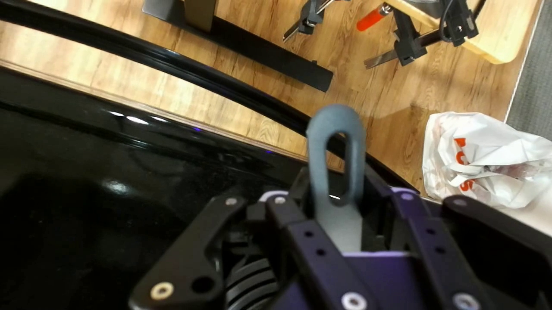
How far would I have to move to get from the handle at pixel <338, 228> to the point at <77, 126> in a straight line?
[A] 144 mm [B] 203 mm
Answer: B
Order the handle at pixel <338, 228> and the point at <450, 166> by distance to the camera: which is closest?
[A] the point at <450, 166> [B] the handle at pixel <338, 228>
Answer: B
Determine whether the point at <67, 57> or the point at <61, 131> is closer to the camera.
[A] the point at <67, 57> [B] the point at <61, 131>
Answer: B
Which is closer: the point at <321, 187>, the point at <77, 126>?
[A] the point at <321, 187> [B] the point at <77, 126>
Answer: A
